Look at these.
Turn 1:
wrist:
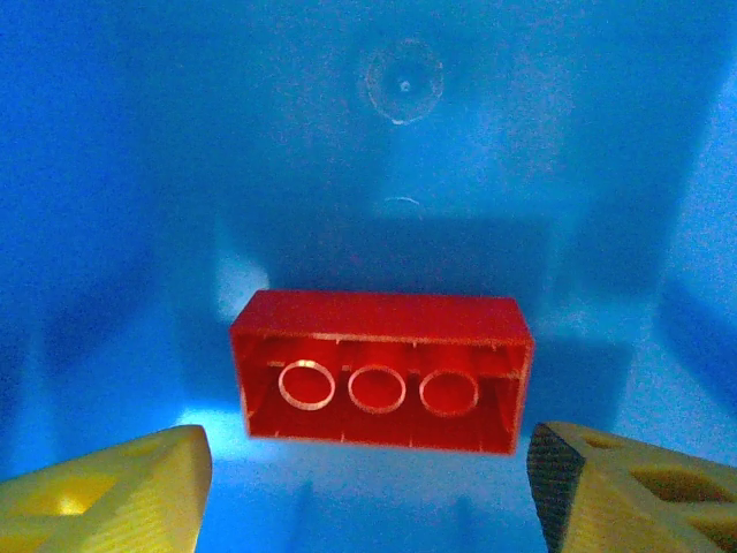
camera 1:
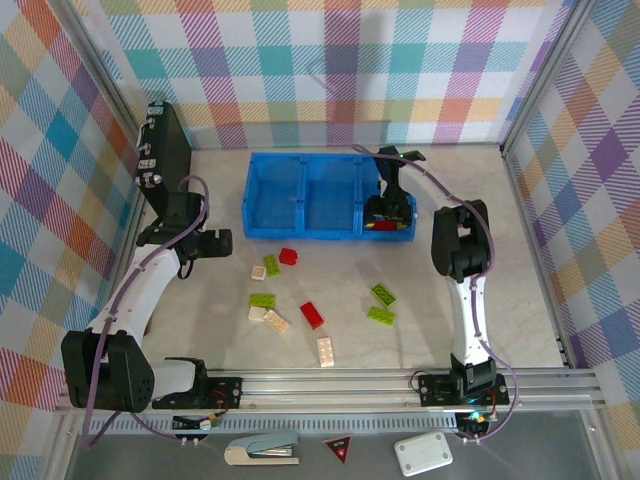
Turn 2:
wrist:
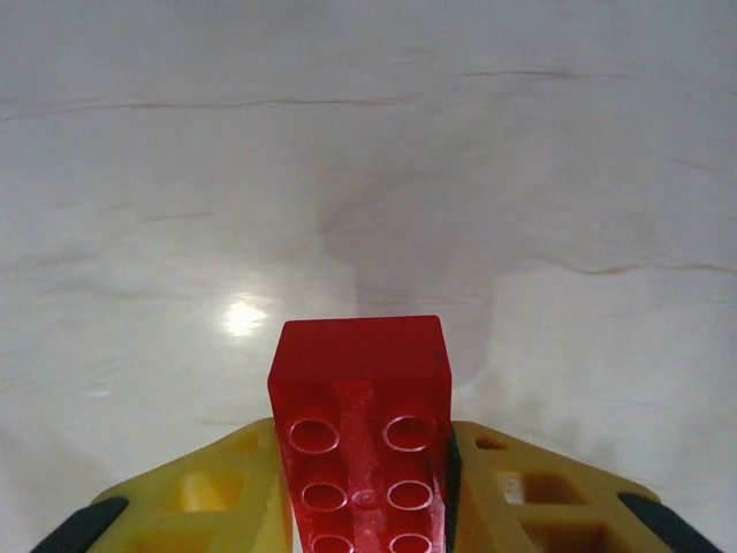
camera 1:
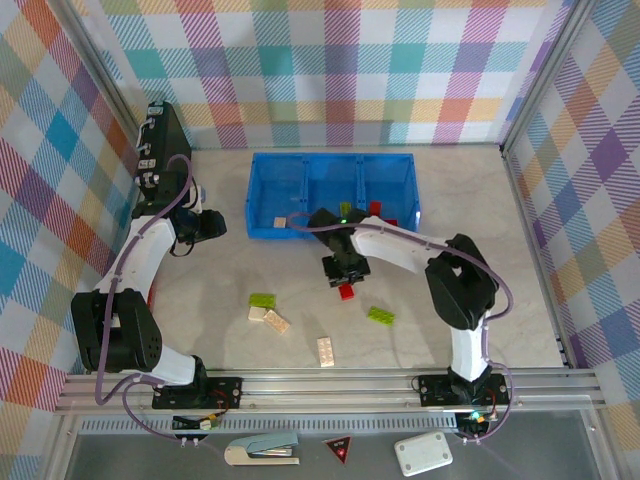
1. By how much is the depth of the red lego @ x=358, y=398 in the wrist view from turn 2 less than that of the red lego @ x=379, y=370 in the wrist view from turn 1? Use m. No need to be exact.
0.03 m
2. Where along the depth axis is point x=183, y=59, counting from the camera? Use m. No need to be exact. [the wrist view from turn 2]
approx. 0.10 m
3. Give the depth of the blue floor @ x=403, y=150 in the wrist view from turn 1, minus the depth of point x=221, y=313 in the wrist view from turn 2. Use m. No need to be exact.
-0.03 m
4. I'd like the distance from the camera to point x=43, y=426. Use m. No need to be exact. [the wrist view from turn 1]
approx. 0.09 m
